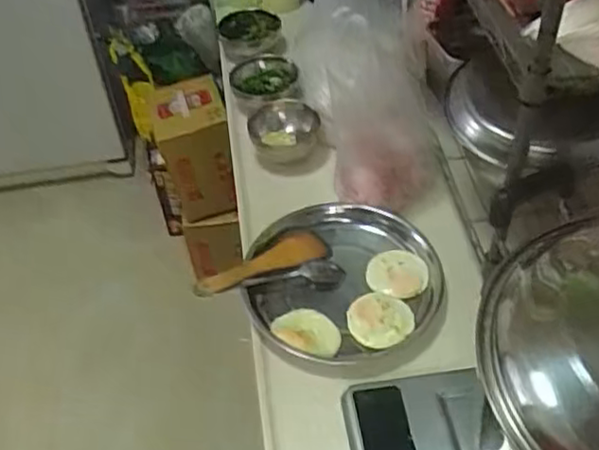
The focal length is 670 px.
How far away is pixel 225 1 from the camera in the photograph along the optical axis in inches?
58.45

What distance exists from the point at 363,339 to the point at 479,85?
0.337m

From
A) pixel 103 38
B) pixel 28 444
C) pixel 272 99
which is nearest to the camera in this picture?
pixel 272 99

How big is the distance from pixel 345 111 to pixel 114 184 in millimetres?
1442

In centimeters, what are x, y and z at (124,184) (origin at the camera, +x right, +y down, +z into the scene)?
(-58.9, -13.7, 222.4)

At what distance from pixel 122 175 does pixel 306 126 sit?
1.359 meters

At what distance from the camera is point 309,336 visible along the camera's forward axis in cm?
77.3

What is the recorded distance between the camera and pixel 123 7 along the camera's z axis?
7.300 feet

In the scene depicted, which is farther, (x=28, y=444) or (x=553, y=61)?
(x=28, y=444)

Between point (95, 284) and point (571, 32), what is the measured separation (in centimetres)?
176.4

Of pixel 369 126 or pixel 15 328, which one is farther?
pixel 15 328

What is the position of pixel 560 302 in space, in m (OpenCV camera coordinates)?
(0.204, 0.061, 0.525)

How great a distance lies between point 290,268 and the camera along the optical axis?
0.851 meters

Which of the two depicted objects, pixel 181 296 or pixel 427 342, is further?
pixel 181 296

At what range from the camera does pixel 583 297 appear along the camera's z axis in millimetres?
517

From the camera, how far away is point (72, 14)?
2096 mm

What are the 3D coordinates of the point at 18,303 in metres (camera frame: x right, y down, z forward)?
(-0.878, 0.245, 2.057)

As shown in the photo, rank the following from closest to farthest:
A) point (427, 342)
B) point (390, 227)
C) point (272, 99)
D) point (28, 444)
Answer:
point (427, 342) < point (390, 227) < point (272, 99) < point (28, 444)

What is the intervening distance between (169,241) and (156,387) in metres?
0.486

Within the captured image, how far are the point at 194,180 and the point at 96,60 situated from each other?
694 millimetres

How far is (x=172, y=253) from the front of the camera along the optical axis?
2.039m

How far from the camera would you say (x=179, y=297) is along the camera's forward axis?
1.924 metres

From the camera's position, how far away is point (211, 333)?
1779mm
